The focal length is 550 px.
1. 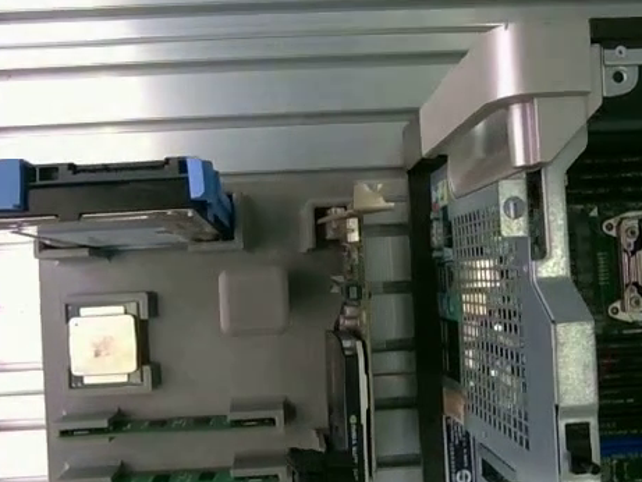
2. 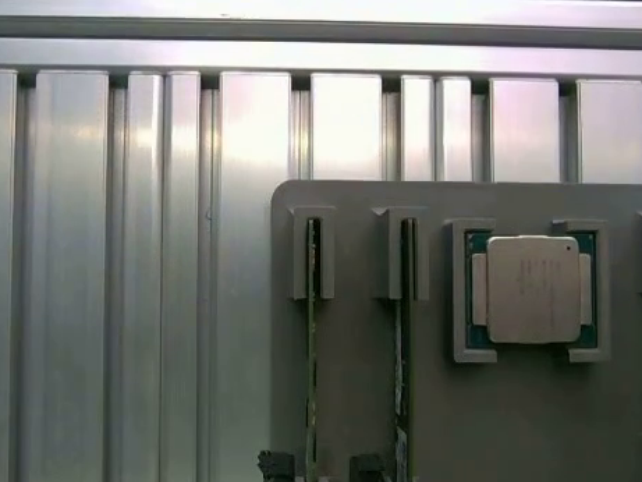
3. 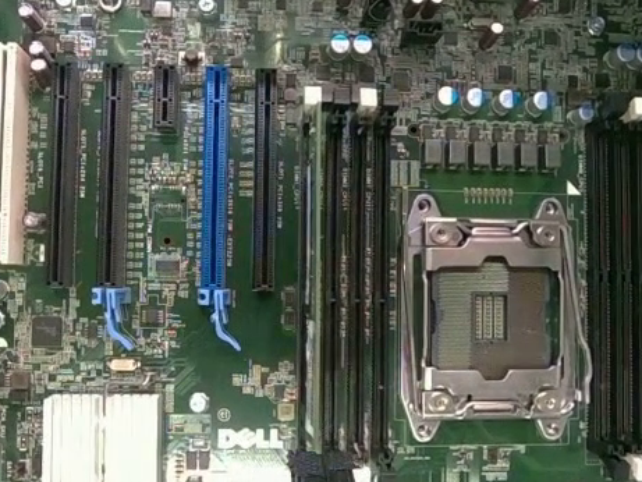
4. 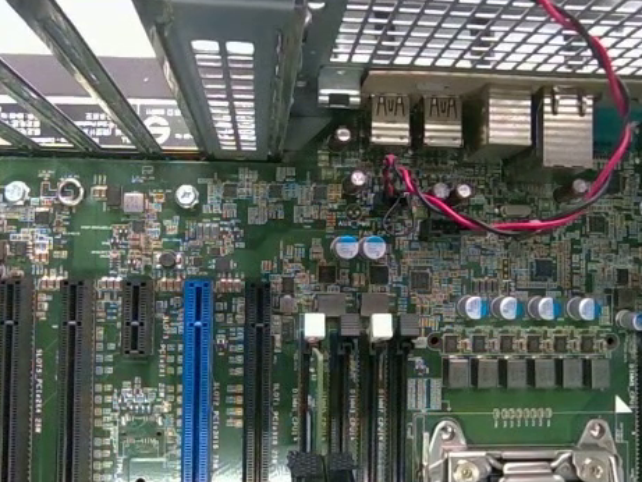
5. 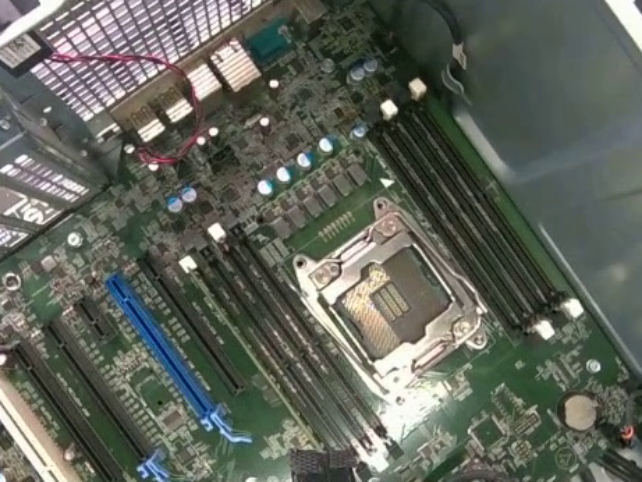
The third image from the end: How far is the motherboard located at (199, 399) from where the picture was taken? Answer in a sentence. It's 22.0cm away.
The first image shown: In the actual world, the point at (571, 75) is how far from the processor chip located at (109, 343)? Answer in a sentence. I get 29.4cm.
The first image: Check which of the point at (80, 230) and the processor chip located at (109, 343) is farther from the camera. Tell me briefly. Looks like the processor chip located at (109, 343).
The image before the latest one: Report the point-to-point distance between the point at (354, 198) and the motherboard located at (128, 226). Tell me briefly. Approximately 8.1cm.
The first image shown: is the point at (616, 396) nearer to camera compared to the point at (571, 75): nope
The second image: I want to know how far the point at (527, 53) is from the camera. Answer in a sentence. The camera is 25.4cm from the point at (527, 53).
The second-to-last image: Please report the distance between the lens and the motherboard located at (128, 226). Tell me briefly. Close to 19.1cm.
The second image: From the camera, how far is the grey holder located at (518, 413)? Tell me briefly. Approximately 23.0cm.
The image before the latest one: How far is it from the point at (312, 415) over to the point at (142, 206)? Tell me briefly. Best guess: 9.5cm.
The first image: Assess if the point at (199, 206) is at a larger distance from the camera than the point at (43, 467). nope
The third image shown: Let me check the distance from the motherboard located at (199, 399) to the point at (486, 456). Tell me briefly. Estimated: 12.4cm.
